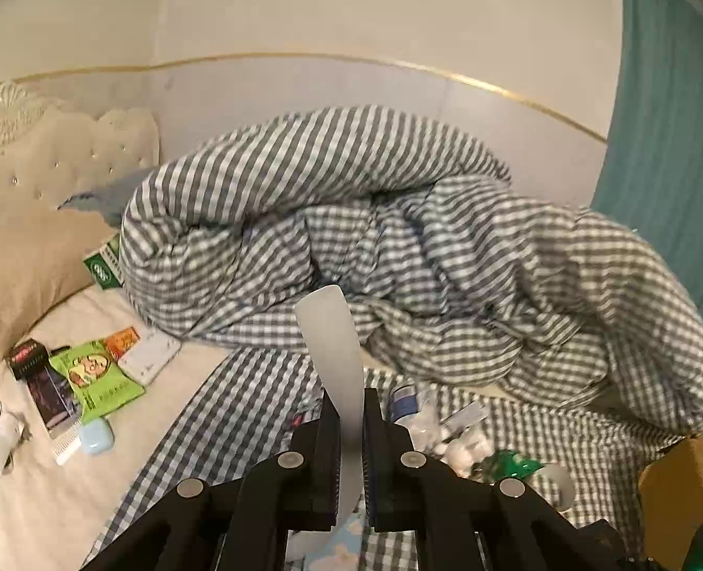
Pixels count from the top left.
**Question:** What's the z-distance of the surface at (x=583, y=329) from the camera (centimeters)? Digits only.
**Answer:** 44.0

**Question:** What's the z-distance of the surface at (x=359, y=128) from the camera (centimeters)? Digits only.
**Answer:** 39.8

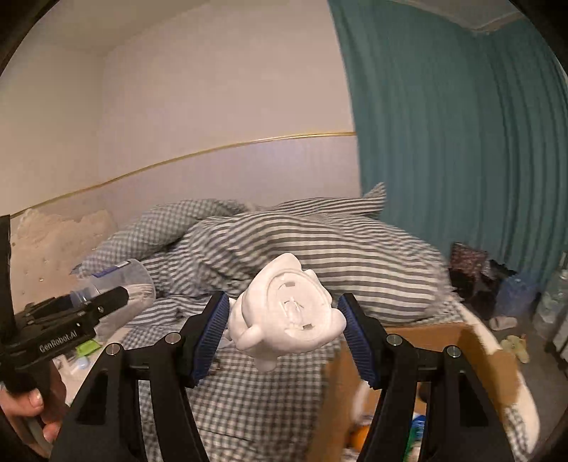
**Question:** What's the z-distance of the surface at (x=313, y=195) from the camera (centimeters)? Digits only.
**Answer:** 136.2

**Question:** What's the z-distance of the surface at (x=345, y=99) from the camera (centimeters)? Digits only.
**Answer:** 113.8

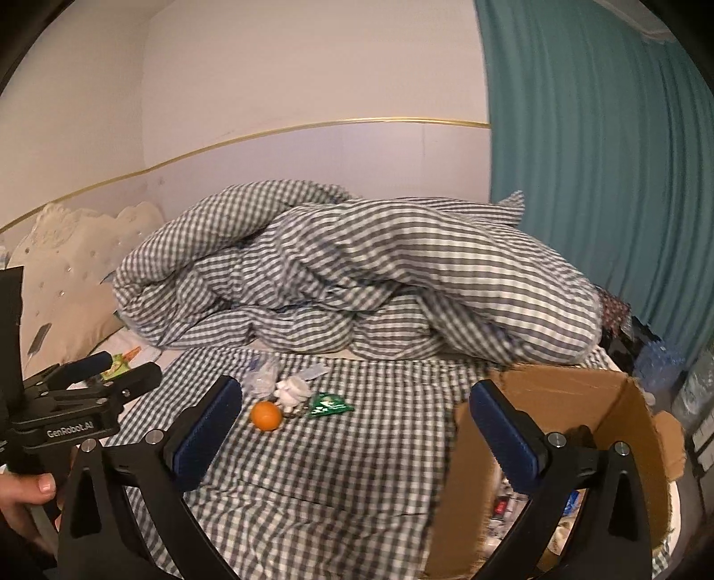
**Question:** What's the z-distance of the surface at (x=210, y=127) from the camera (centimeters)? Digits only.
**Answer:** 116.8

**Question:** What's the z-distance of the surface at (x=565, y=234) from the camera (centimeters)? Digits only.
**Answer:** 127.6

